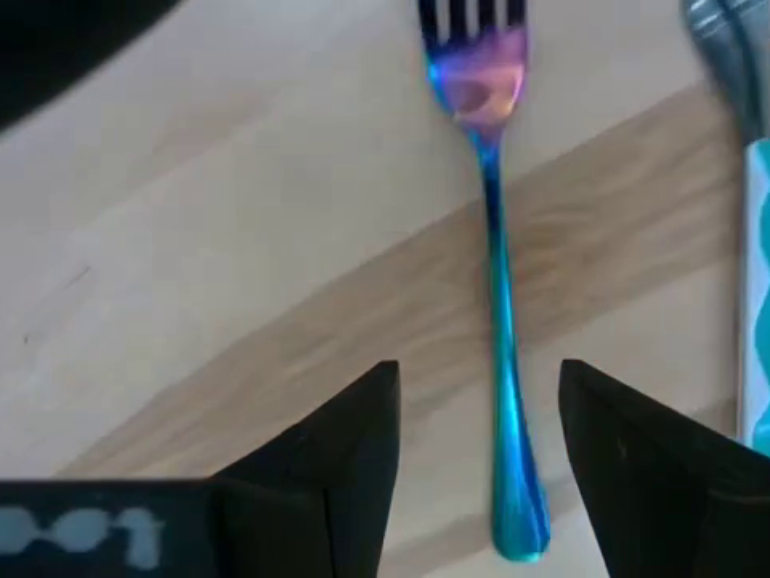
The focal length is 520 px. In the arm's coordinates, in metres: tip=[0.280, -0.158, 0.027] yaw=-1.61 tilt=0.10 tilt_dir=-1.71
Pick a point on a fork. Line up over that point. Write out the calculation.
Fork: at (475, 53)
Going straight down, the gripper lands at: (460, 311)
Gap right in the image ≈ 0.003 m
Gap up in the image ≈ 0.067 m
Image right, in the arm's axes = (cos(yaw), sin(yaw)) = (cos(-1.61), sin(-1.61)) = (-0.039, -0.999)
Image up, in the arm's axes = (-sin(yaw), cos(yaw)) = (0.999, -0.039)
Move = gap right · image right + gap up · image up = 0.003 · (-0.039, -0.999) + 0.067 · (0.999, -0.039) = (0.067, -0.006) m
New position = tip + move = (0.280, -0.158) + (0.067, -0.006) = (0.347, -0.164) m
Distance to move = √(0.067² + (-0.006)²) = 0.067 m
Lined up already (within 0.02 m)? 0.067 ≥ 0.02, so no
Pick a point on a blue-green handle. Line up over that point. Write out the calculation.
Blue-green handle: at (518, 496)
Going straight down, the gripper lands at: (460, 311)
Gap right in the image ≈ 0.020 m
Gap up in the image ≈ -0.065 m
Image right, in the arm's axes = (cos(yaw), sin(yaw)) = (cos(-1.61), sin(-1.61)) = (-0.039, -0.999)
Image up, in the arm's axes = (-sin(yaw), cos(yaw)) = (0.999, -0.039)
Move = gap right · image right + gap up · image up = 0.020 · (-0.039, -0.999) + (-0.065) · (0.999, -0.039) = (-0.066, -0.017) m
New position = tip + move = (0.280, -0.158) + (-0.066, -0.017) = (0.214, -0.175) m
Distance to move = √((-0.066)² + (-0.017)²) = 0.068 m
Lined up already (within 0.02 m)? 0.068 ≥ 0.02, so no
